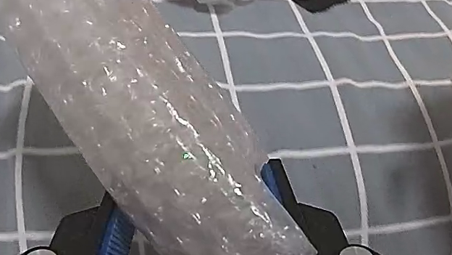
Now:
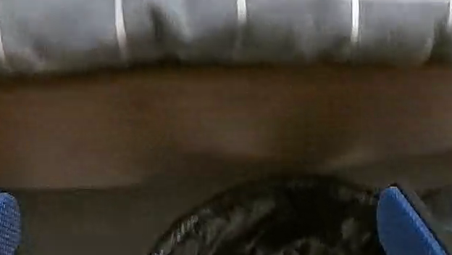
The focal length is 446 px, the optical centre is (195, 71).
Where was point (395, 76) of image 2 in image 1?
out of view
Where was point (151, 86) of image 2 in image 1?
out of view
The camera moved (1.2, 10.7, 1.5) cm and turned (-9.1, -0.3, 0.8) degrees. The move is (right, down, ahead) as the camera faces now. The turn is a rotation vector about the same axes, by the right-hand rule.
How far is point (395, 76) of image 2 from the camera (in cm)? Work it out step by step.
Same point in image 1: out of view, so can't triangulate
Depth ≈ 25.0 cm
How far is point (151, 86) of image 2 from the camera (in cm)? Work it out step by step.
Same point in image 1: out of view, so can't triangulate
Depth ≈ 23.1 cm
